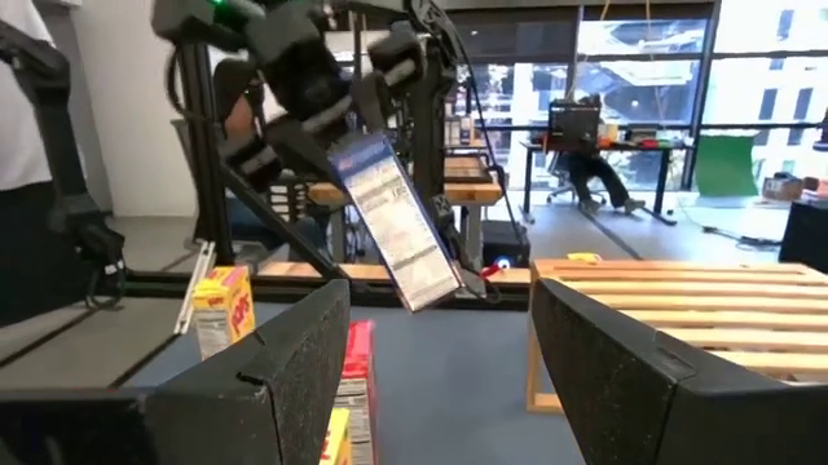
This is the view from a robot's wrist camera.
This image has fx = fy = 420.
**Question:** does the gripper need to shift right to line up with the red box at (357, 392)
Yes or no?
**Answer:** no

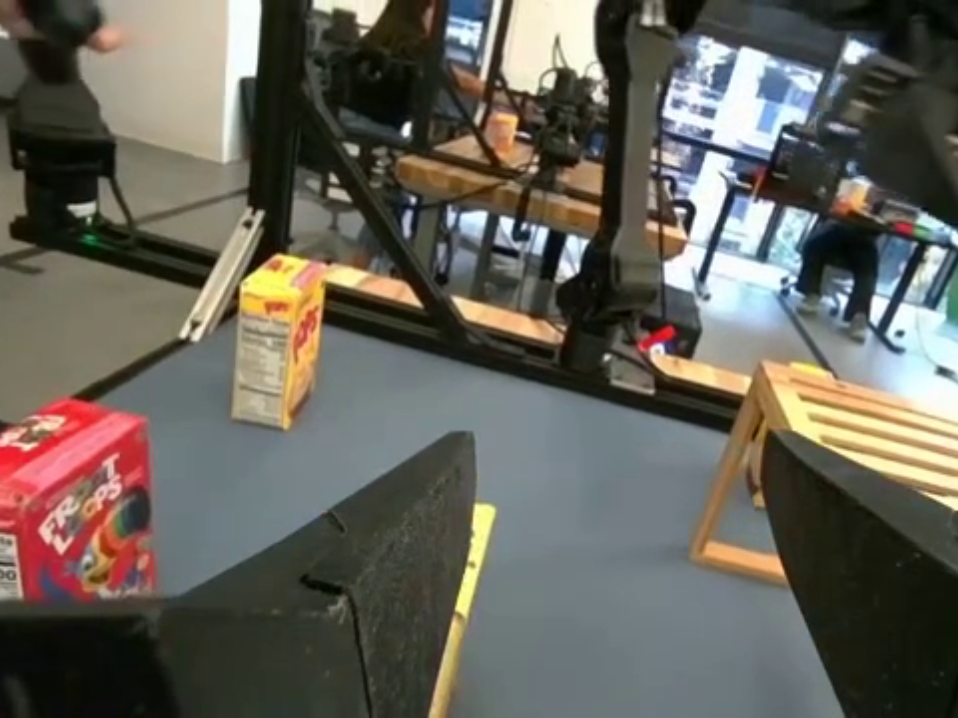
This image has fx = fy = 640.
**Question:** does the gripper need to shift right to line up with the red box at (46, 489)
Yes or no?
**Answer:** no

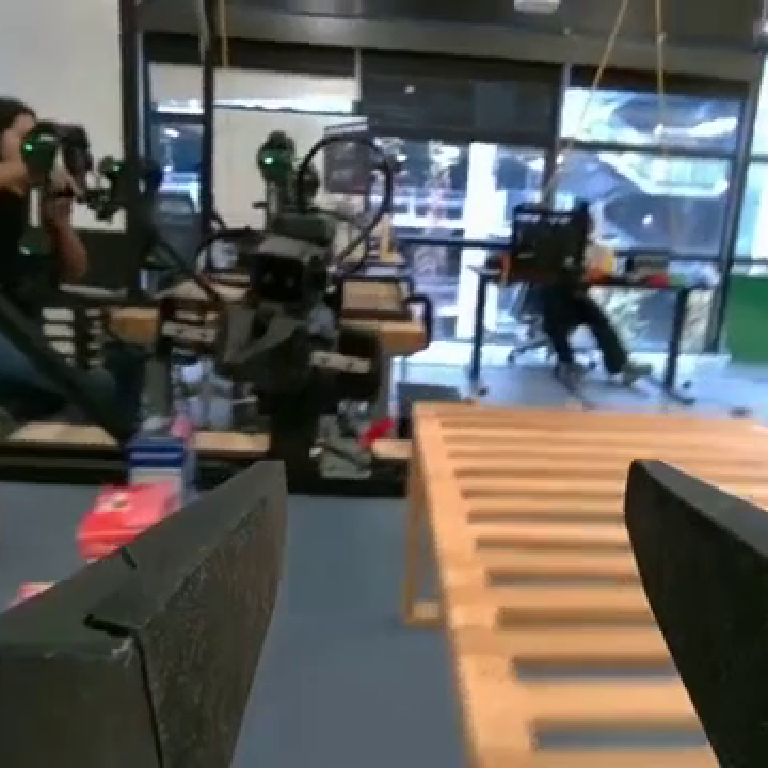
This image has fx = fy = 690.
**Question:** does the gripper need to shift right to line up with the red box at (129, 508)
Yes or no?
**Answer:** no

